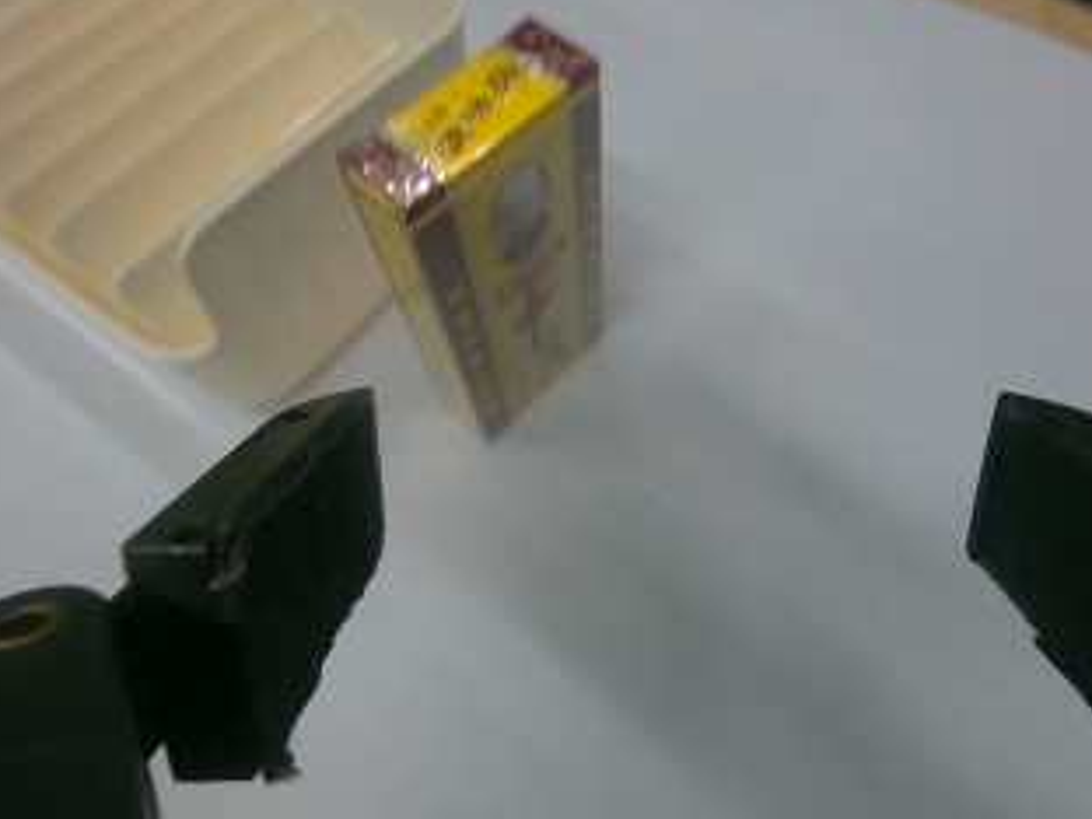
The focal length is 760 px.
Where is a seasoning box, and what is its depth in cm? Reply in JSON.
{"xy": [474, 176], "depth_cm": 16.1}
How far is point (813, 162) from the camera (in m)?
0.312
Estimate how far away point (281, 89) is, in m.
0.267
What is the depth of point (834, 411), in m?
0.262
